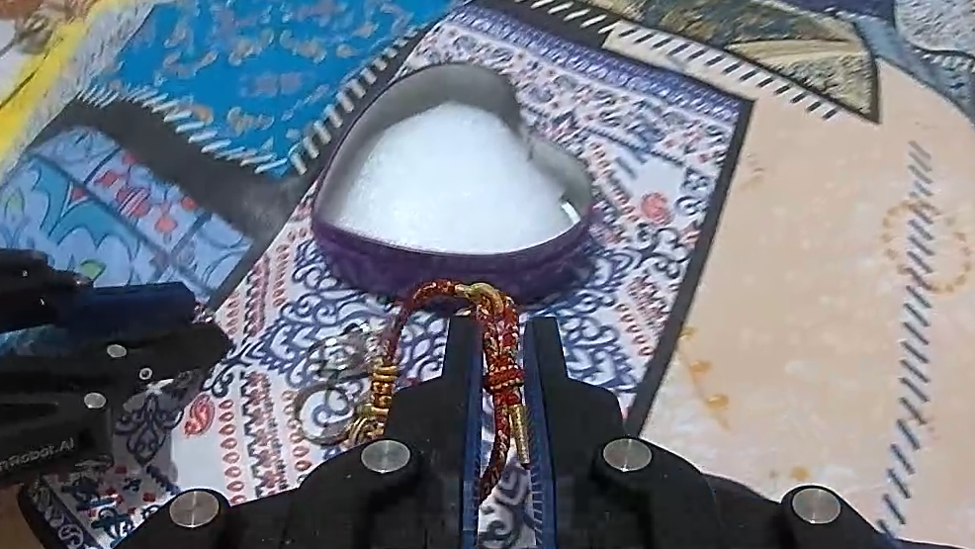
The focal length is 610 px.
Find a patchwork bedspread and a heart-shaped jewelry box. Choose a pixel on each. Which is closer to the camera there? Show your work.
Patchwork bedspread: at (765, 34), depth ≈ 33.1 cm
Heart-shaped jewelry box: at (381, 266), depth ≈ 20.7 cm
Comparison: 20.7 < 33.1
Closer: heart-shaped jewelry box
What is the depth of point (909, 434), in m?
0.174
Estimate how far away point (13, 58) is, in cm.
63.7
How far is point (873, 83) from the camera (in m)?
0.311
